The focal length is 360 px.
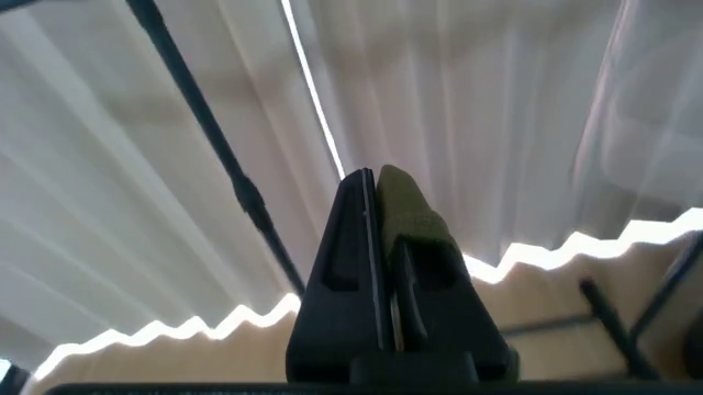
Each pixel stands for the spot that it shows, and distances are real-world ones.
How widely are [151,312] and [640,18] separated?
158.7cm

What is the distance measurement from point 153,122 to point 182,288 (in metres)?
0.64

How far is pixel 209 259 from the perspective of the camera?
3.499ft

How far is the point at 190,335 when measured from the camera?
135.1 cm

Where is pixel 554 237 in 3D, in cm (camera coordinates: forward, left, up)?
(110.0, -63.4, -12.8)

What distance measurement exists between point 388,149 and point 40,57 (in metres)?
0.69

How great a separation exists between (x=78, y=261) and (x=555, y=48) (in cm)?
134.0

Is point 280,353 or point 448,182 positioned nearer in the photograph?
point 448,182

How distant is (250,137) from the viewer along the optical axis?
2.633 ft

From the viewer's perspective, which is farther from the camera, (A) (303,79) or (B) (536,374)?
(B) (536,374)

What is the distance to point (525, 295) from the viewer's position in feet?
3.76

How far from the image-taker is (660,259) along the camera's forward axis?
110.8cm

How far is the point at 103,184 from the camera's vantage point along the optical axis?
857mm

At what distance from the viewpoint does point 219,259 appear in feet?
3.47

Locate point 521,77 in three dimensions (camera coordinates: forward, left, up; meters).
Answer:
(0.735, -0.355, 0.245)

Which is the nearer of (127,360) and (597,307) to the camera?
(597,307)

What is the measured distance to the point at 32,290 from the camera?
1.10 meters

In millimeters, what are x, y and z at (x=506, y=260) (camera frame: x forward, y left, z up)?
(1174, -520, -213)

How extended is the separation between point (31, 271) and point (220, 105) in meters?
0.84

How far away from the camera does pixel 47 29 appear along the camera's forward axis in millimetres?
597

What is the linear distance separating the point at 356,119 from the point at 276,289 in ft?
2.34

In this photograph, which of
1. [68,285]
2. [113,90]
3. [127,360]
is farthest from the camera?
[127,360]

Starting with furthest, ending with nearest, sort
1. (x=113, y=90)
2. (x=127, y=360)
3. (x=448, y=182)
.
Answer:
(x=127, y=360), (x=448, y=182), (x=113, y=90)
